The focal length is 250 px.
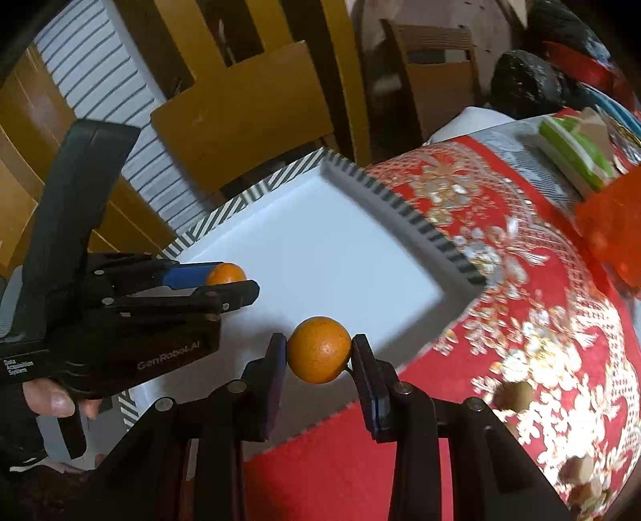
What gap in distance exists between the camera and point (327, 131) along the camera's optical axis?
1.832 ft

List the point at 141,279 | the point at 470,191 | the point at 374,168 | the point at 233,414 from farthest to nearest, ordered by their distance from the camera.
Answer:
the point at 374,168
the point at 470,191
the point at 141,279
the point at 233,414

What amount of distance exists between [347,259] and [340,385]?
0.359 feet

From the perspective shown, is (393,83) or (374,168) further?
(393,83)

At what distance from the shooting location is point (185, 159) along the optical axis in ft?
1.54

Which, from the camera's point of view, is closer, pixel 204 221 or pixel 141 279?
pixel 141 279

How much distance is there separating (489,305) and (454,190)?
0.14 m

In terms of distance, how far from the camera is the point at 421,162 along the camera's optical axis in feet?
0.87

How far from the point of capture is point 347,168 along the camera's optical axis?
239 mm

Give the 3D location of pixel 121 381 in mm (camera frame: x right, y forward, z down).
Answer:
(-76, 67, 41)

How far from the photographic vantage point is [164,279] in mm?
154

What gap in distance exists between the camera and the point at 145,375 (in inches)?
2.99

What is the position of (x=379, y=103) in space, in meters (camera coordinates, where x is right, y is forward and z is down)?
(0.201, 0.622, -0.550)

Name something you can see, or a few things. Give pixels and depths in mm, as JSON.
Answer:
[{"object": "red worktop", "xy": [521, 281], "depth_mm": 171}]

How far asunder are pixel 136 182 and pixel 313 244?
0.57 metres

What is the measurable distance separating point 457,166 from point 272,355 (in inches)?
11.92

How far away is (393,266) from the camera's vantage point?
207 millimetres

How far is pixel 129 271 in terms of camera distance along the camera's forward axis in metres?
0.13
